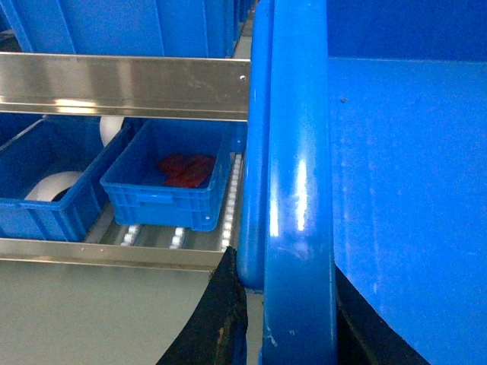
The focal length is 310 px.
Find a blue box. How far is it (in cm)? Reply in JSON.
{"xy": [141, 199], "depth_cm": 83.4}
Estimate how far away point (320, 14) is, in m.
0.09
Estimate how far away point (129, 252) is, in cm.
87.9
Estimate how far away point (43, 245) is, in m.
0.87
